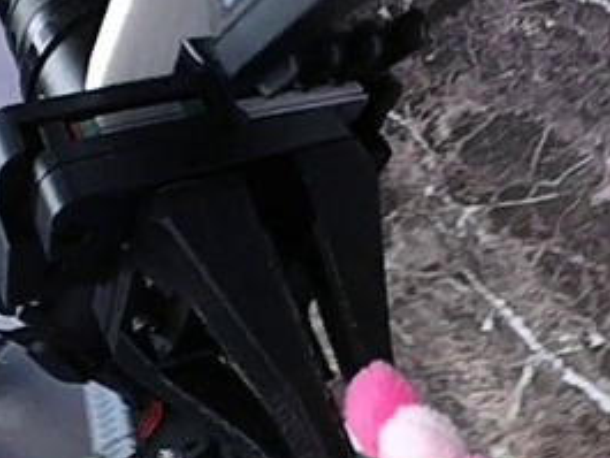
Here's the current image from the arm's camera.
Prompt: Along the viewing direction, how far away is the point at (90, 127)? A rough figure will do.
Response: 15 centimeters

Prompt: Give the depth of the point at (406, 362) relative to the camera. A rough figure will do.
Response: 48 centimeters

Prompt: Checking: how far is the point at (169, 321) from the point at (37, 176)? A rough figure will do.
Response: 5 centimeters

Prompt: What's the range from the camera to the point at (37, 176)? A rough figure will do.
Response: 15 centimeters

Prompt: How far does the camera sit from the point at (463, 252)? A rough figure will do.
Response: 50 centimeters

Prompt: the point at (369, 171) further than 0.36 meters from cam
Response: nope

